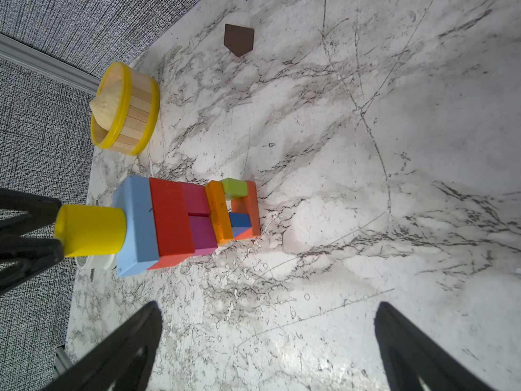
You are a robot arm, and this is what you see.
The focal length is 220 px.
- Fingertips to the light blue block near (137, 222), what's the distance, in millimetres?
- The separation between the fingertips and the light blue block near (137, 222) measures 105 millimetres.
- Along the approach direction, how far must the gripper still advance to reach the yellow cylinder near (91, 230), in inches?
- Ignoring sideways offset, the yellow cylinder near (91, 230) is ahead of the fingertips along the approach axis by 1.8 inches.
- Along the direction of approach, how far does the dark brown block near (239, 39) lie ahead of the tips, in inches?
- Projected onto the approach axis, the distance from the fingertips to the dark brown block near (239, 39) comes to 11.2 inches.
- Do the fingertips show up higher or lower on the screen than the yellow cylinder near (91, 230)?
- In the picture, the fingertips appear lower than the yellow cylinder near (91, 230).
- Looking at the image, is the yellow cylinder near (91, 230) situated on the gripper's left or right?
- With the gripper as reference, the yellow cylinder near (91, 230) sits to the left.
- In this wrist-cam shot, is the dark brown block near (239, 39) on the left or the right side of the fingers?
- With the gripper as reference, the dark brown block near (239, 39) sits to the left.
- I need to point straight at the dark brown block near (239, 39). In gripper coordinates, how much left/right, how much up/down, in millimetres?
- The sideways and vertical offset from the gripper's axis to the dark brown block near (239, 39) is 36 millimetres left and 122 millimetres up.
